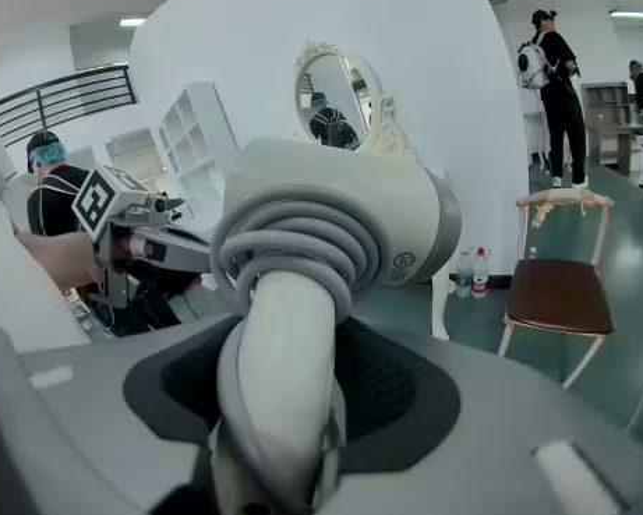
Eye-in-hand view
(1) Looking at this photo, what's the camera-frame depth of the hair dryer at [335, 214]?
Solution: It's about 9 centimetres away.
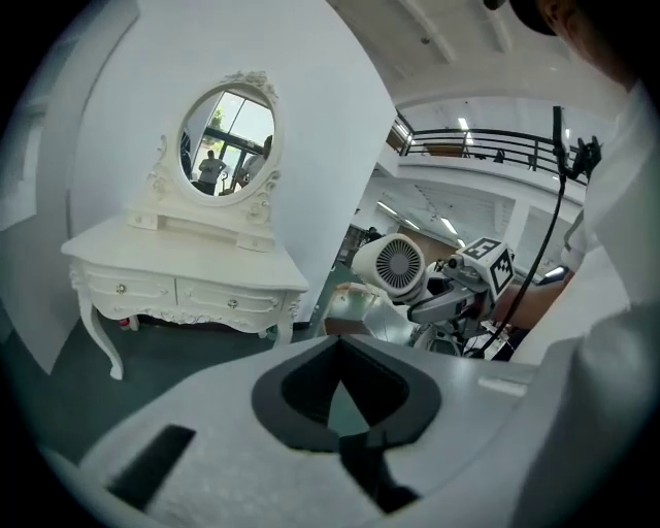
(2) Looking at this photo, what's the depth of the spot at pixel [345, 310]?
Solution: It's about 112 centimetres away.
